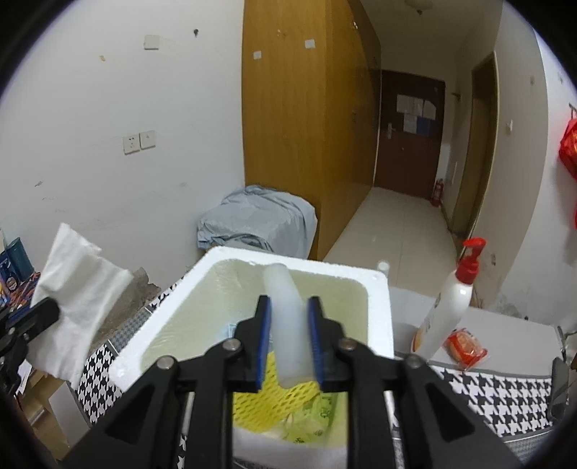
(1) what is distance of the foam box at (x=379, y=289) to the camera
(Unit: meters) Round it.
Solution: 0.18 meters
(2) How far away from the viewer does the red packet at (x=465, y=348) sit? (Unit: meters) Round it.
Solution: 0.23 meters
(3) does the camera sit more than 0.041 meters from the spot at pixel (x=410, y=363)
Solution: yes
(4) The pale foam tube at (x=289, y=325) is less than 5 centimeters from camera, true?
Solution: no
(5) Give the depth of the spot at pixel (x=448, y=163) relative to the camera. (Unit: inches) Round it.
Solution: 100 inches
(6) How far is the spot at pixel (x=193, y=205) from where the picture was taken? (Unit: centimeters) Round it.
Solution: 118 centimeters
